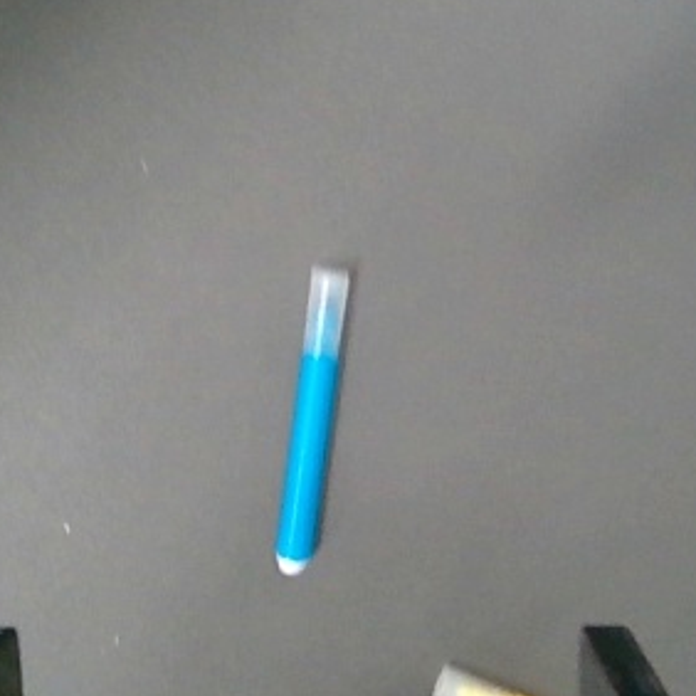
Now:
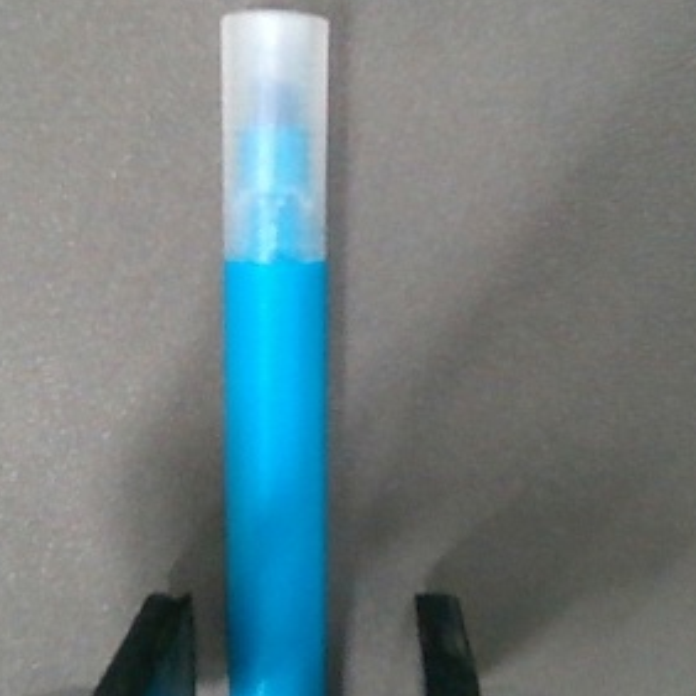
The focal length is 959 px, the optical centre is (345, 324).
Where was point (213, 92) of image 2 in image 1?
[301, 290]
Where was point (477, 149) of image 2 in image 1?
[393, 322]
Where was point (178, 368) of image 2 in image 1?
[275, 385]
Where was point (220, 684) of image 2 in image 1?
[274, 505]
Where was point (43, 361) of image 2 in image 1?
[226, 376]
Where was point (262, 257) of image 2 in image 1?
[312, 353]
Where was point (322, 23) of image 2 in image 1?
[342, 277]
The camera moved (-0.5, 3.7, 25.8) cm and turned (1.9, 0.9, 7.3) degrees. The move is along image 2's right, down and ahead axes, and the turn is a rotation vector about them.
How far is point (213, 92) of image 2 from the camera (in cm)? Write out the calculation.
In image 1: (301, 290)
Lens distortion: small
With the camera's turn undone = (301, 290) rotated by (-1.9, -0.9, -7.3) degrees = (284, 329)
Shift in y = 329 - 92 = 237 px
Pixels from centre = 329 - 324 = 5 px
Depth = (focal length * move down - pixels from centre * move ahead) / shift = (959 * 3.7 - 5 * 25.8) / 237 = (3548.3 - 129) / 237 = 3419.3 / 237 = 14.4 cm
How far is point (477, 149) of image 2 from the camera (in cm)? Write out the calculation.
In image 1: (393, 322)
Lens distortion: small
With the camera's turn undone = (393, 322) rotated by (-1.9, -0.9, -7.3) degrees = (379, 349)
Shift in y = 349 - 149 = 200 px
Pixels from centre = 349 - 324 = 25 px
Depth = (focal length * move down - pixels from centre * move ahead) / shift = (959 * 3.7 - 25 * 25.8) / 200 = (3548.3 - 645) / 200 = 2903.3 / 200 = 14.5 cm
